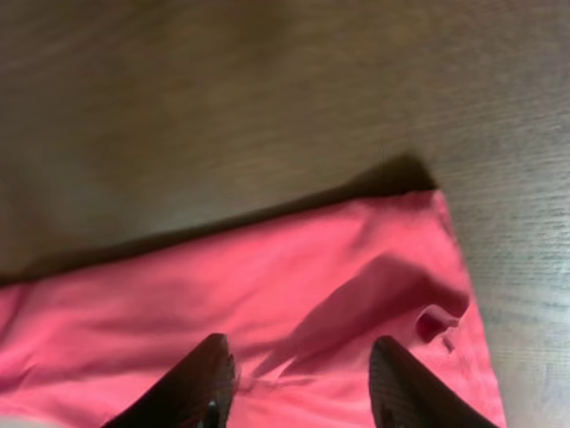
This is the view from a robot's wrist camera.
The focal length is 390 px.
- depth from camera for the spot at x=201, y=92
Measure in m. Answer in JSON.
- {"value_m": 0.171}
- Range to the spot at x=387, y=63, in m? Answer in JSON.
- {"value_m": 0.138}
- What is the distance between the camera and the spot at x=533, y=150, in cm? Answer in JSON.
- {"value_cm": 13.6}
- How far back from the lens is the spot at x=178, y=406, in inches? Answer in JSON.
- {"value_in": 2.4}
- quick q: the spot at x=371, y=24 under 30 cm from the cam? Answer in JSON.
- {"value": true}
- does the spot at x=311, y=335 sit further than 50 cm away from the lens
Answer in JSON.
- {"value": false}
